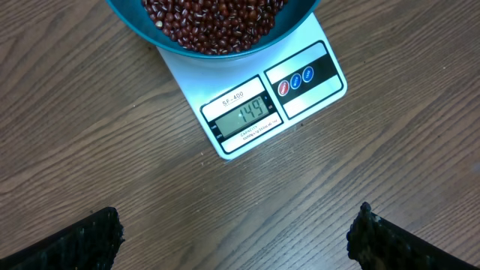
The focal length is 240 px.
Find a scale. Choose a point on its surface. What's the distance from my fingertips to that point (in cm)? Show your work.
Where the fingertips would meet: pixel (238, 222), depth ≈ 9.5 cm
Scale: pixel (252, 94), depth ≈ 24.2 cm
Forward = object depth - fingertip depth = 24.2 - 9.5 = 14.7 cm
Right of the fingertips ≈ 1.2 cm
Down from the fingertips ≈ -7.5 cm
Total distance = √(forward² + right² + down²) = √(14.7² + 1.2² + (-7.5)²) = 16.5 cm
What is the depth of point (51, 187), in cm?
25.2
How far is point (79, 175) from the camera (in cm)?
25.3
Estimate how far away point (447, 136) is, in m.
0.27
